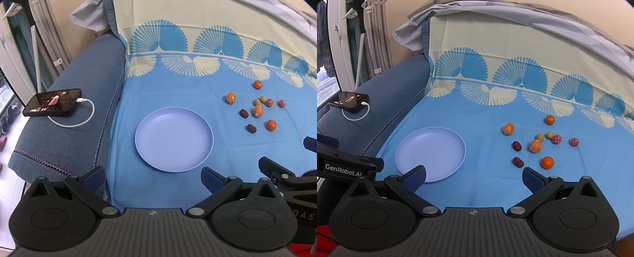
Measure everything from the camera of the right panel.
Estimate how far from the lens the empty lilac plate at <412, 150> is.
16.2 inches

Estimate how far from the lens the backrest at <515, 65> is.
25.3 inches

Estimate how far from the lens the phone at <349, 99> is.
12.8 inches

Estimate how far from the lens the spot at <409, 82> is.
21.6 inches

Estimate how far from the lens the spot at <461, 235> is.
1.7 inches

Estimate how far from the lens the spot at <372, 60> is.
27.1 inches

